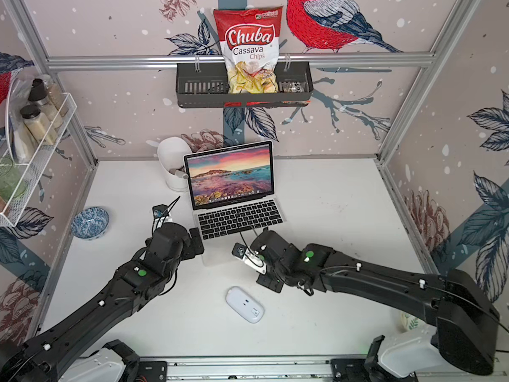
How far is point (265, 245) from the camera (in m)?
0.633
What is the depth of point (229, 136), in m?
1.221
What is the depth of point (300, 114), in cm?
116.1
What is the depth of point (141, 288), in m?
0.560
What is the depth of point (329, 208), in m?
1.086
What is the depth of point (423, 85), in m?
1.004
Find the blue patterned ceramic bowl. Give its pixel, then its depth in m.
(91, 223), 1.033 m
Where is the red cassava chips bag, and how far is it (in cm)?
(251, 49), 84.1 cm
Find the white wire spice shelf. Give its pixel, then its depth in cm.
(37, 112), 76.7 cm
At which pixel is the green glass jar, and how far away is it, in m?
(10, 181), 0.678 m
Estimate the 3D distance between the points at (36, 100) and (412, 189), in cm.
123.9
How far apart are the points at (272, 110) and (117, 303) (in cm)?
86.3
